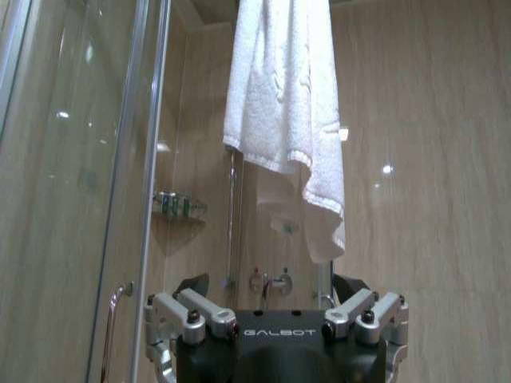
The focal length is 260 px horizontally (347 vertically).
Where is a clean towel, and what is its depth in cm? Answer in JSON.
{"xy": [283, 103], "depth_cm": 59.1}
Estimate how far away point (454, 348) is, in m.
1.05
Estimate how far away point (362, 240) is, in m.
1.22
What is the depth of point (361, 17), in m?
1.47
